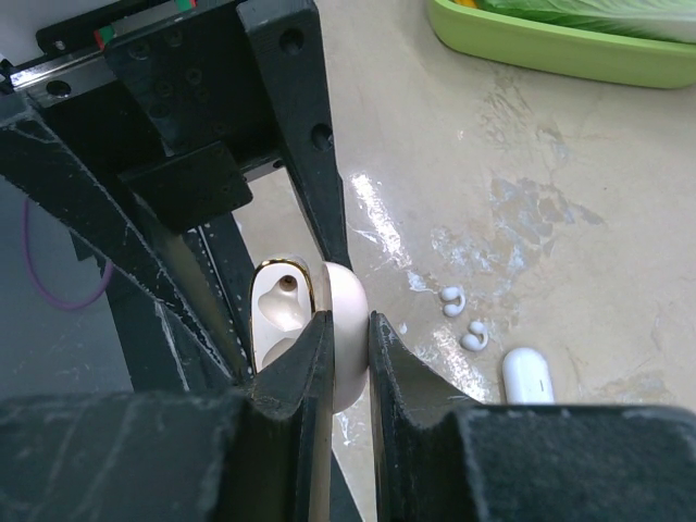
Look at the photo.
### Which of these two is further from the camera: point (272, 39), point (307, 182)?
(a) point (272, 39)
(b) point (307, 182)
b

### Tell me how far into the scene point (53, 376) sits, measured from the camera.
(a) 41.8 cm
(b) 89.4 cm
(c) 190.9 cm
a

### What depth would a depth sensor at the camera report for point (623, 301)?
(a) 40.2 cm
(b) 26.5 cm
a

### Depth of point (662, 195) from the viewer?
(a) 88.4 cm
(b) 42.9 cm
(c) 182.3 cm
b

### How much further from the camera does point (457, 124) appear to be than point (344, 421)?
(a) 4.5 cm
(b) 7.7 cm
b

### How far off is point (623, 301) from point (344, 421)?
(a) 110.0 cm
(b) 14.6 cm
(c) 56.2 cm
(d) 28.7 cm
d

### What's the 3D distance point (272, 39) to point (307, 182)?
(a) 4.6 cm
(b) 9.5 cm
a

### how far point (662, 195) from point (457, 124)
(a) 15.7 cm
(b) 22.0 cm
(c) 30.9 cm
b

